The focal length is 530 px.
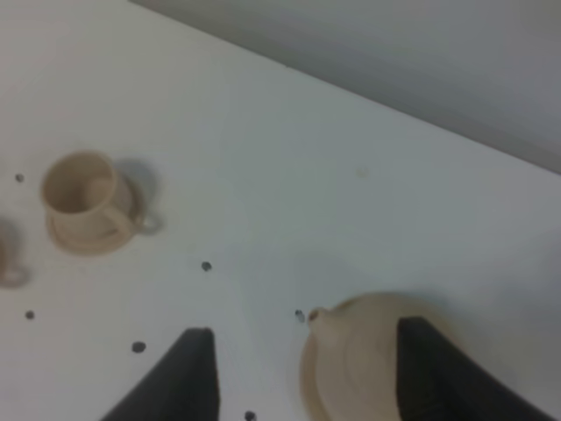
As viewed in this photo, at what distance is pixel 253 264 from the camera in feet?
1.227

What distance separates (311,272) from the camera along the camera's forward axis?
369 mm

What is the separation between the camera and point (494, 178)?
15.55 inches

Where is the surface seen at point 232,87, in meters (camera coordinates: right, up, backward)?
(-0.039, 0.107, -0.449)

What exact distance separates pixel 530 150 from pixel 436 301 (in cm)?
18.3

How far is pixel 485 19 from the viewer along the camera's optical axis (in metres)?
0.374

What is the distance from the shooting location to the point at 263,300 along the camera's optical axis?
1.186ft

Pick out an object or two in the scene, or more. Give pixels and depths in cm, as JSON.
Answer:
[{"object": "teapot", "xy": [364, 373], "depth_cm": 27.9}]

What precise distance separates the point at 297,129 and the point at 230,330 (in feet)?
0.556

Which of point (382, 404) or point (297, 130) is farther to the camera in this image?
point (297, 130)

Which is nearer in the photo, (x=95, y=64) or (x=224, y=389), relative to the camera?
(x=224, y=389)

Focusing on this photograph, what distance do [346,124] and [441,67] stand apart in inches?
3.43

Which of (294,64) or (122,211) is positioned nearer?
(122,211)

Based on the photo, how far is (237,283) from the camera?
0.368 meters

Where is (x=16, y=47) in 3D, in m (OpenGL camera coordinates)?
(-0.238, 0.150, -0.483)

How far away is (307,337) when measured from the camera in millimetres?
348

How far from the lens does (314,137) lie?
1.381 feet

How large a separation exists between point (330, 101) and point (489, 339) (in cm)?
21.8
